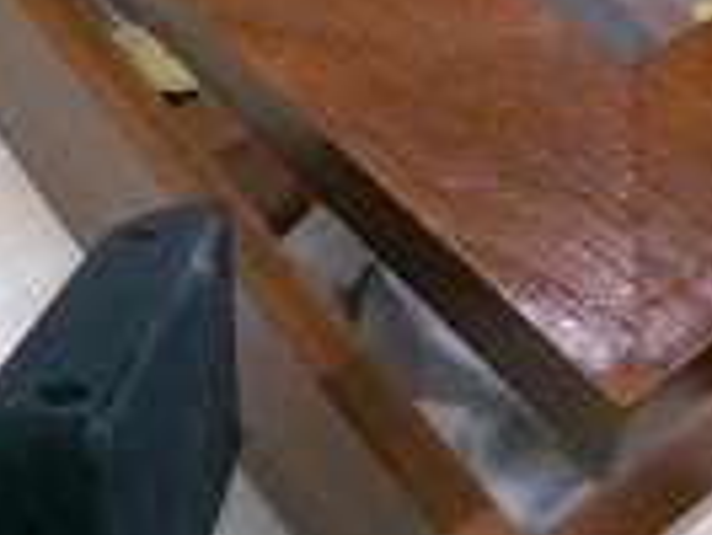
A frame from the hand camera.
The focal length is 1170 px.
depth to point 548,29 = 0.09 meters
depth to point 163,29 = 0.10 meters
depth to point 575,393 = 0.07 meters
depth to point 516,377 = 0.08 meters
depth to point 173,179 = 0.11 meters
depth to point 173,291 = 0.09 meters
